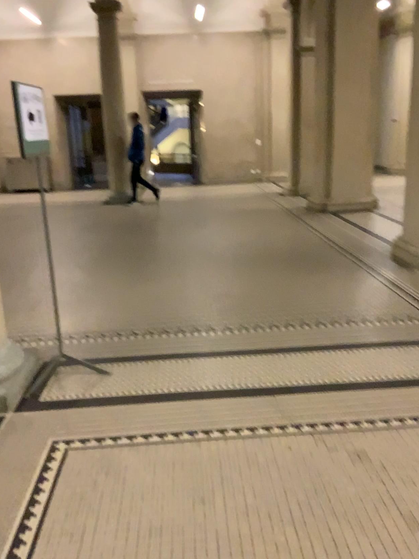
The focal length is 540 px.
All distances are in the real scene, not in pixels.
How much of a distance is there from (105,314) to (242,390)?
1.85 meters

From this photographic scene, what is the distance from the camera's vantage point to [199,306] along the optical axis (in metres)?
4.94

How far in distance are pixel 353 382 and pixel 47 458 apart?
6.10 ft

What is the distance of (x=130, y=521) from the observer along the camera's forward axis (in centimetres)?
224

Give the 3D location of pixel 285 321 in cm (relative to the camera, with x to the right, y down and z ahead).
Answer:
(63, 35, 453)

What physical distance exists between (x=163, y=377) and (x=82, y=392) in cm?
53

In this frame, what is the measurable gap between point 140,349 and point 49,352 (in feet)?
2.19

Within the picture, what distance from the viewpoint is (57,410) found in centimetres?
316

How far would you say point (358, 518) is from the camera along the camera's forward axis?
220 cm

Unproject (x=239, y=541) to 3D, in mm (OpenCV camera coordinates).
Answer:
(117, 1014, 2106)

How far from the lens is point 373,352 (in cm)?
385

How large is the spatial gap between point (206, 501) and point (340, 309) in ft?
9.10

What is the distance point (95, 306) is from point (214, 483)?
2808mm

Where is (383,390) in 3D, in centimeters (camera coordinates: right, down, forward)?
(106, 67, 330)

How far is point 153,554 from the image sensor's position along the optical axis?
6.76 feet

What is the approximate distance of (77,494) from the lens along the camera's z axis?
2.43m

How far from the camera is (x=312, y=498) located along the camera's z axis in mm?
2333

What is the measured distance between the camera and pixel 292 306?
4.87m
